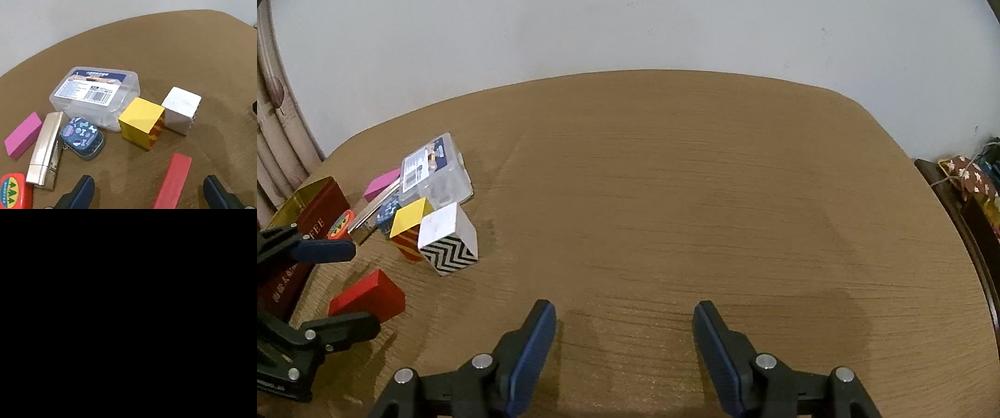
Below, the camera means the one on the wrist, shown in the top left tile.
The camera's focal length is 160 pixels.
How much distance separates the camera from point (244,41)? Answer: about 29.7cm
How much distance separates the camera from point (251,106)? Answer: about 17.0cm
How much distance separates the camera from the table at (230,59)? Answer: about 24.2cm
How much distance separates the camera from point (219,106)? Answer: about 17.5cm
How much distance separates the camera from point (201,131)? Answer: about 15.4cm
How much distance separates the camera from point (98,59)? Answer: about 26.8cm
